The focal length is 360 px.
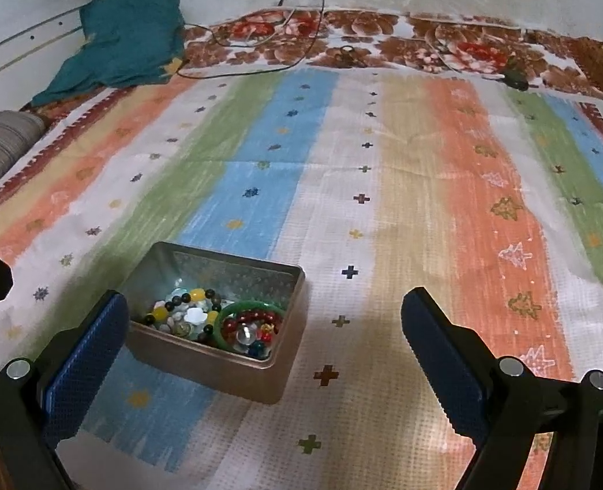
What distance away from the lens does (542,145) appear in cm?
49.4

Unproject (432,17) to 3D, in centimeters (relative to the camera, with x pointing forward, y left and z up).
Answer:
(83.2, -40.3, 64.7)

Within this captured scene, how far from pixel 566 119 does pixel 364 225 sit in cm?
56.3

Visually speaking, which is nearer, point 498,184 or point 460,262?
point 460,262

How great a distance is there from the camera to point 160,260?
312 millimetres

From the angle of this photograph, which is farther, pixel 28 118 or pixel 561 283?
pixel 28 118

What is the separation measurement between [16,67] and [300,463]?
4.143 feet

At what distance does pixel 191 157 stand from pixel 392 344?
410mm

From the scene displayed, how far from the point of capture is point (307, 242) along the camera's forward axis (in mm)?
384

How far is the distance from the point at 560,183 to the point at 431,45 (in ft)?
1.830

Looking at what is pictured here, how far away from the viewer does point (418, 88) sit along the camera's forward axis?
2.142ft

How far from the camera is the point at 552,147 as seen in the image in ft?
1.608

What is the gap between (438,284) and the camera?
0.332 m

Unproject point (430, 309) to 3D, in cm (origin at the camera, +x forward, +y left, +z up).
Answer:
(10.1, -3.9, -2.0)

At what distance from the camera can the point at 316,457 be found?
21.8 cm

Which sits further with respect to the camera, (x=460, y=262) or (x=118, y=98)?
(x=118, y=98)

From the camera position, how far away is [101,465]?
0.199 metres

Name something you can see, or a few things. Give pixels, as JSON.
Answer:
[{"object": "green bangle", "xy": [253, 325]}]
